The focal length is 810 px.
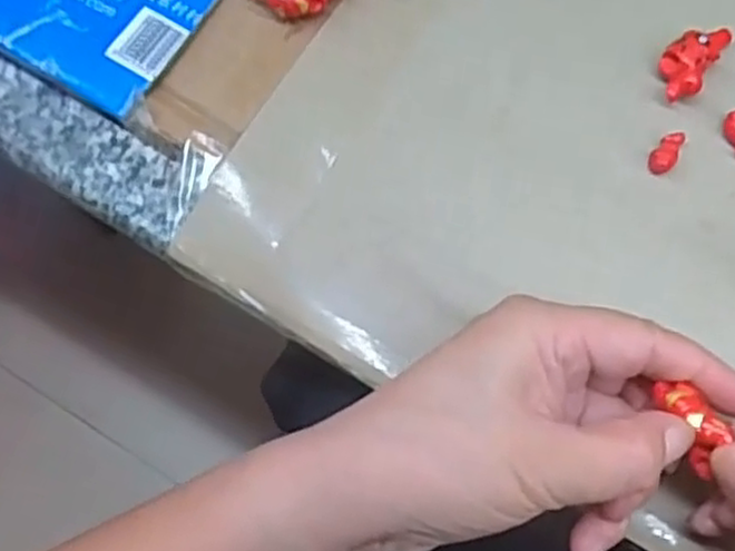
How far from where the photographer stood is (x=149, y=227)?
0.320 meters

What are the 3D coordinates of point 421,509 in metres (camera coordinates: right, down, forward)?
(0.015, 0.065, 0.225)

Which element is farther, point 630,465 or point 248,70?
point 248,70

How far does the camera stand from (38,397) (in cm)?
114.2

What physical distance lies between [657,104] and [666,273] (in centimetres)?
6.9

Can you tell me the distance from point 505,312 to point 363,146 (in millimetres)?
106

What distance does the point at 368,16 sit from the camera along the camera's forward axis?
33.5 centimetres

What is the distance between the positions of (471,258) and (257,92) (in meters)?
0.109

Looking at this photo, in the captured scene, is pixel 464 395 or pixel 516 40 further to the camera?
pixel 516 40

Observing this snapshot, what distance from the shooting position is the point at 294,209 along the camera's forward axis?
0.311 m

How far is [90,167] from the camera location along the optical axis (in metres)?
0.331

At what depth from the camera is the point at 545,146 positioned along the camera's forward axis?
1.015 ft

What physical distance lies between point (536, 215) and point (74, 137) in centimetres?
18.7

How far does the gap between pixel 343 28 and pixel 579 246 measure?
0.131 m

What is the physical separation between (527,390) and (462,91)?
139 millimetres

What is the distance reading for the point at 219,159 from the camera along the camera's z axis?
0.323 m

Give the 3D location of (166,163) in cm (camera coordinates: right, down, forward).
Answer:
(-7.9, -4.4, 32.8)

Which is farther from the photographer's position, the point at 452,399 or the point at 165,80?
the point at 165,80

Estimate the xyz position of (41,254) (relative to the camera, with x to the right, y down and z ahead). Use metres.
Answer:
(-0.420, -0.027, 1.086)

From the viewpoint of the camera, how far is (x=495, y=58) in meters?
0.322

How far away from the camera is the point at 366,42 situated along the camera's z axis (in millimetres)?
330
